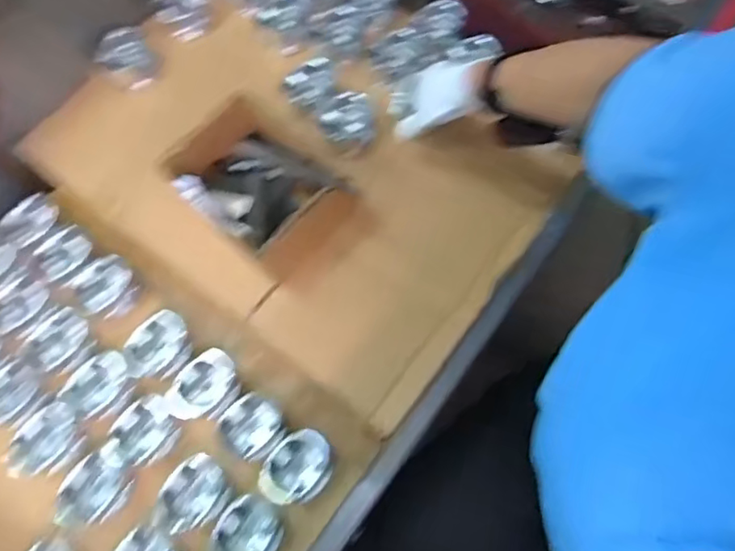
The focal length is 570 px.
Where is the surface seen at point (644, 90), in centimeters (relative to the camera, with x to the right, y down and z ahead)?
(17.4, -11.6, 35.6)

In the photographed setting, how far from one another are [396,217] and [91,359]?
0.44 metres

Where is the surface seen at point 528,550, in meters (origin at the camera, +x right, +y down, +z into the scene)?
(0.171, 0.292, 0.603)

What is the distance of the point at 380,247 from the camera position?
0.77m

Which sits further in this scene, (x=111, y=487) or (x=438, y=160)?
(x=438, y=160)

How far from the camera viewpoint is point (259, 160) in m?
0.74

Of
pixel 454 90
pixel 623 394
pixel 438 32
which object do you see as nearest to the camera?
pixel 623 394

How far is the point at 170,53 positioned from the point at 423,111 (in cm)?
42.2

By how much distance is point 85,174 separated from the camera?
2.579ft

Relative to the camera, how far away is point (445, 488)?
2.049 feet

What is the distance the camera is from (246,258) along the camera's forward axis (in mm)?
748

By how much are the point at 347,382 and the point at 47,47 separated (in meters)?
0.61

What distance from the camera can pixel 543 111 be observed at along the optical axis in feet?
1.72

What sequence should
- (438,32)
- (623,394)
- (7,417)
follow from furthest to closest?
(438,32) > (7,417) > (623,394)

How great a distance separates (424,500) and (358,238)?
0.34 meters

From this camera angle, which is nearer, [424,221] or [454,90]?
[454,90]

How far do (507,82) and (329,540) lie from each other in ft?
1.44

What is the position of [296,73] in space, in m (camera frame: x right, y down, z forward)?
(-0.099, -0.283, 0.797)

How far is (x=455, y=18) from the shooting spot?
81.6 cm

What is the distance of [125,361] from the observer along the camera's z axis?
28.53 inches

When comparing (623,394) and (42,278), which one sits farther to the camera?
(42,278)

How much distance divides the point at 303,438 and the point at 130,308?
0.32 meters

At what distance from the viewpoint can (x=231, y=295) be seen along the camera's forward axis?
74.4 centimetres
